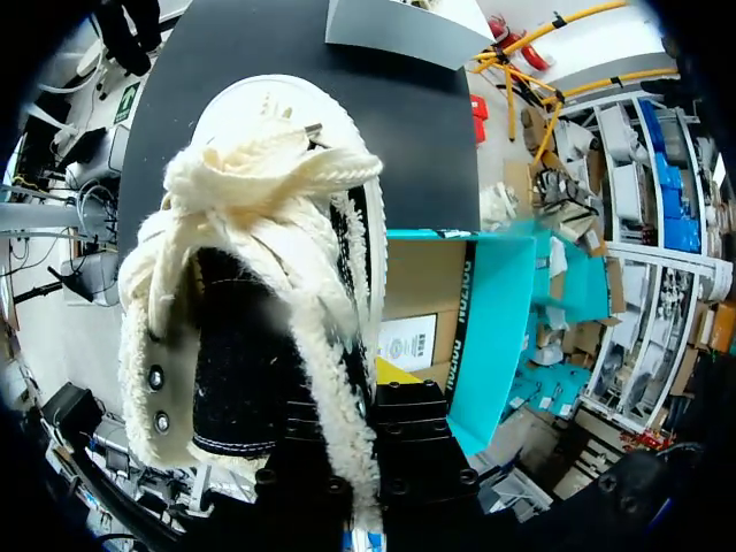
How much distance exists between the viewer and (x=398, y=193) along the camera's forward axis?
1.241 feet

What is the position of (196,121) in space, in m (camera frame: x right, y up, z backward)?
(-0.282, 0.247, -0.259)

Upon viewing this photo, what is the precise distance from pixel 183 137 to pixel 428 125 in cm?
42.8

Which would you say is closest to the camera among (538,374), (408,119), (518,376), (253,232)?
(253,232)

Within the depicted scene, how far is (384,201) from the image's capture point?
37.4cm

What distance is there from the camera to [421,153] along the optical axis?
0.380m

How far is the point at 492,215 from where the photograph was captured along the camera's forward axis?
1.303 meters

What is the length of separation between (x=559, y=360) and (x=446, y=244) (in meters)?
1.724

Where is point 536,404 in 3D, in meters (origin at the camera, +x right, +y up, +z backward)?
(1.238, -0.970, -1.285)

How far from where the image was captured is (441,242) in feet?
1.344

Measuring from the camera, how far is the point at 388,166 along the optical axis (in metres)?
0.366

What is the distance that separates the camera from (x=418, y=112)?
0.367 metres

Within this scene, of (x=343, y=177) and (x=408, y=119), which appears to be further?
(x=408, y=119)

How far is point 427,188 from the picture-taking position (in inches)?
15.41

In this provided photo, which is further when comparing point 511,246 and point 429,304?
point 429,304

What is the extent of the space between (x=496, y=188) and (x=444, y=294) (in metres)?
1.267

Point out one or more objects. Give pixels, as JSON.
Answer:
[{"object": "cream laces", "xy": [266, 185]}]

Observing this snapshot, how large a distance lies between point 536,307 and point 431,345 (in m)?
1.315
